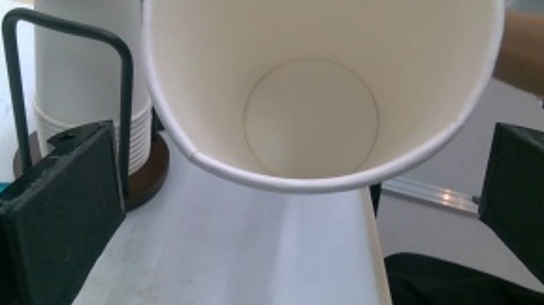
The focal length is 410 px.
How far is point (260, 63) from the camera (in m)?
0.149
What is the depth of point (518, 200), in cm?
8.7
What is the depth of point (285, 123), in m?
0.155
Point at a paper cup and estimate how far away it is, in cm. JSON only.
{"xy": [322, 10], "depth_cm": 13.5}
